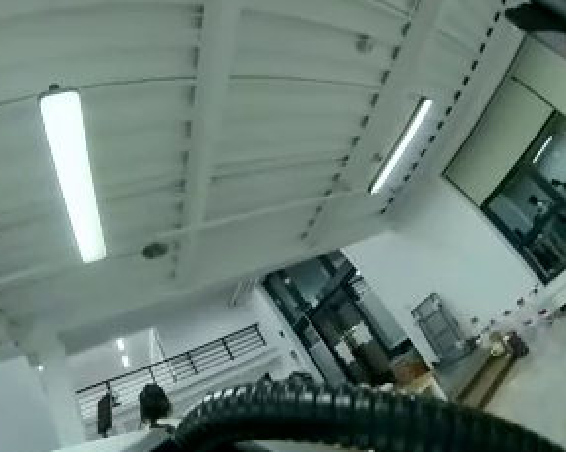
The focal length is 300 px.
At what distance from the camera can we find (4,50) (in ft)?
3.074

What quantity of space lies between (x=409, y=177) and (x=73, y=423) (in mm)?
5535

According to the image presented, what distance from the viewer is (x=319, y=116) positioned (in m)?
2.739

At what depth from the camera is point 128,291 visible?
269.5 cm

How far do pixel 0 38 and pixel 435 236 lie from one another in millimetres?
5505

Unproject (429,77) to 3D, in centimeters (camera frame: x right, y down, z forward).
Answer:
(168.2, -165.9, 332.6)

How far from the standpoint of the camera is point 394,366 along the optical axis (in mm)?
5840

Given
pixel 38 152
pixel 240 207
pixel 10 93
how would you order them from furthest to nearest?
pixel 240 207
pixel 38 152
pixel 10 93

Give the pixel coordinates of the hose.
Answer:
(394, 419)

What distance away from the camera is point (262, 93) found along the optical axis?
2171 millimetres

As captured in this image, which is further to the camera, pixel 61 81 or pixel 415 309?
pixel 415 309

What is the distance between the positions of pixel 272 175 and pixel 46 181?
195.9cm

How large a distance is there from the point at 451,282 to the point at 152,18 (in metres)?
5.144

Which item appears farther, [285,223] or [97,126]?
[285,223]

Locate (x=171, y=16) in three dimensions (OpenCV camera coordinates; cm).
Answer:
(-50.5, -115.5, 141.9)

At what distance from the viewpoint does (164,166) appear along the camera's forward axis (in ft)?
6.675

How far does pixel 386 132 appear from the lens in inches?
127.66

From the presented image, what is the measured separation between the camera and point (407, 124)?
3.108 m
